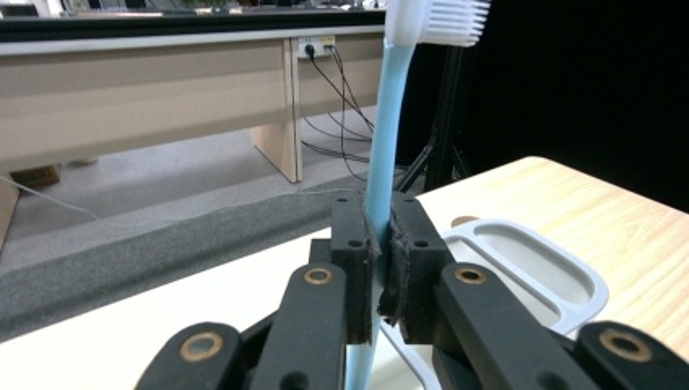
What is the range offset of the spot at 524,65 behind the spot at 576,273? Along the optical axis, the spot at 524,65 is offset behind the spot at 576,273 by 0.92 metres.
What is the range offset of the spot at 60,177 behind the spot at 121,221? Along the optical axis, the spot at 60,177 is offset behind the spot at 121,221 by 0.29 metres.
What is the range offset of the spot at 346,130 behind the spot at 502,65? Along the optical axis, the spot at 346,130 is offset behind the spot at 502,65 by 0.87 metres.
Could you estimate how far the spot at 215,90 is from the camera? From where the picture was taken, the spot at 215,90 is about 1.31 metres away.
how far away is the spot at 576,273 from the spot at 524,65 The distance of the spot at 524,65 from the spot at 576,273 is about 1.11 metres.
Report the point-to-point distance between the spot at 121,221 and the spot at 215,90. The vector from the spot at 121,221 to the spot at 215,90 has a length of 0.67 metres.
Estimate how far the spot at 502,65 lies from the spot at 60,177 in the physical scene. Measured in 3D, the distance from the spot at 60,177 to the spot at 502,65 is 2.03 metres.
